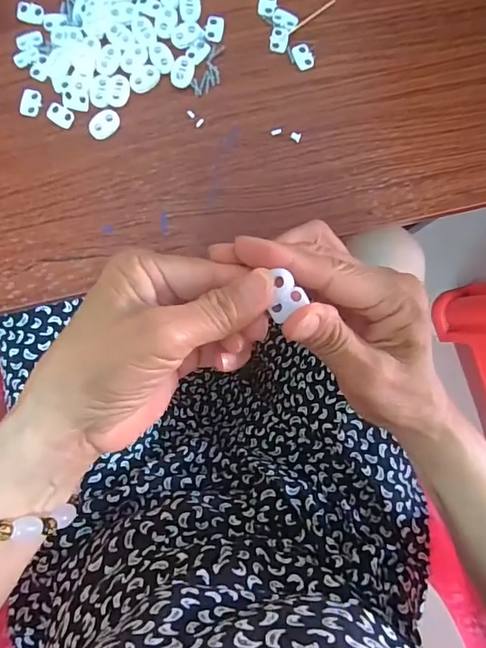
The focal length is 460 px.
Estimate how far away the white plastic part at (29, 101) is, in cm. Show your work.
Opposite edges: (30, 88), (30, 117)
True span: about 2.1 cm
Apparent span = 117 - 88 = 29 px
Depth = focal length * true span / apparent span = 460 * 2.1 / 29 = 33.3 cm
